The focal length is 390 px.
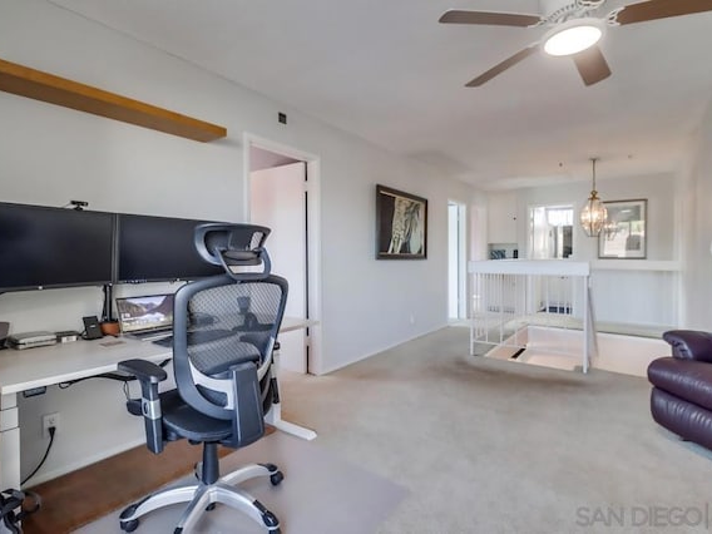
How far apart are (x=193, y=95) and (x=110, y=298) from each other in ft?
4.84

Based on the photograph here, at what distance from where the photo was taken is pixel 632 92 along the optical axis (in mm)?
3119

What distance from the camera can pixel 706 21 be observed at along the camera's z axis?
2.19 metres

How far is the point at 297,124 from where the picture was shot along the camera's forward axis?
357 centimetres

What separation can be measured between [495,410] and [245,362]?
83.2 inches

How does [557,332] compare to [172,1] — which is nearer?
[172,1]

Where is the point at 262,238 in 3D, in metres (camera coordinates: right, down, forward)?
(-0.44, -0.13, 1.86)

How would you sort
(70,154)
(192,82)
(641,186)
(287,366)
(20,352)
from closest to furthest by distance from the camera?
(20,352), (70,154), (192,82), (287,366), (641,186)

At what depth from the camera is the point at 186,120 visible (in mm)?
2420

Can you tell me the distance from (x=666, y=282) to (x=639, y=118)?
3.74 meters

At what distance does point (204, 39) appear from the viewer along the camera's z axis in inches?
96.0

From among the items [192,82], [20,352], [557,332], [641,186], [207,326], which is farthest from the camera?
[641,186]

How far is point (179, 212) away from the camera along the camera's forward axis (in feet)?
8.69

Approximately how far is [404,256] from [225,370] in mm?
3708

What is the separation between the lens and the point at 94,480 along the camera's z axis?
82.8 inches

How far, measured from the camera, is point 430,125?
395cm

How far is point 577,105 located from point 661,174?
4.15m

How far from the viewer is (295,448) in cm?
240

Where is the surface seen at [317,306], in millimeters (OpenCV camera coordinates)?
(-368, 385, 3800)

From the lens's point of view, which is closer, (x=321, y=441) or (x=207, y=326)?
(x=207, y=326)

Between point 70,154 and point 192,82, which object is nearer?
point 70,154

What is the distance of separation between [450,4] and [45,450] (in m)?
3.20

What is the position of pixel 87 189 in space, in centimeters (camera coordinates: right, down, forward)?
(-150, -43, 222)
